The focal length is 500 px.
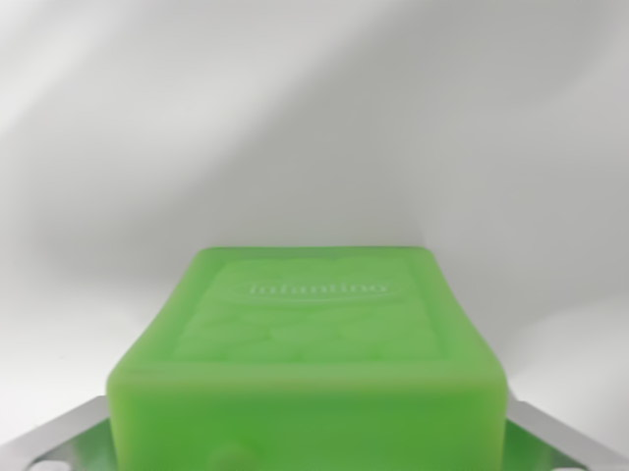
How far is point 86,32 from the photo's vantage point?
0.102 metres

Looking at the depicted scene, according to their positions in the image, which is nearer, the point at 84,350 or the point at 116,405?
the point at 116,405

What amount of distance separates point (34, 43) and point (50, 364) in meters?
0.075

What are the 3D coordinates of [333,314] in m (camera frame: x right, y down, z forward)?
(0.002, 0.014, 0.089)

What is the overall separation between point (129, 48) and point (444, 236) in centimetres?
7.9

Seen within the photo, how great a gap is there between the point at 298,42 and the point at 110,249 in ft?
0.206

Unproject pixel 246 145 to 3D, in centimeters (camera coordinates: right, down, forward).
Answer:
(-1.7, -2.0, 10.8)

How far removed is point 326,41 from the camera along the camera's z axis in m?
0.102

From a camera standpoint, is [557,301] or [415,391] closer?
[415,391]

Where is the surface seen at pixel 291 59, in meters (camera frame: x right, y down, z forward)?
(-0.006, -0.037, 0.103)

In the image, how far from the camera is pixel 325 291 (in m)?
0.096

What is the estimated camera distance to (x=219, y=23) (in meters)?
0.101

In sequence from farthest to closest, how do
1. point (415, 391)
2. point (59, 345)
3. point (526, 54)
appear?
point (59, 345) > point (526, 54) > point (415, 391)

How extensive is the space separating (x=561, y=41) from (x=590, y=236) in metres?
0.043

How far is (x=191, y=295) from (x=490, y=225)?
67 millimetres

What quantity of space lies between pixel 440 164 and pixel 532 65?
2.7 cm

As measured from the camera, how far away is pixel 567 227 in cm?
11.3

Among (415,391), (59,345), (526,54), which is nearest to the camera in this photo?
(415,391)

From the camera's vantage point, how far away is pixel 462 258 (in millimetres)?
116

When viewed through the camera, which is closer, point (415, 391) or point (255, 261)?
point (415, 391)

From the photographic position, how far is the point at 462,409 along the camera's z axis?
2.93 inches

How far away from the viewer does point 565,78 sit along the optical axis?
0.104 meters

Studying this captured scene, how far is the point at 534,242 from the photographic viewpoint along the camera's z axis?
0.376 ft
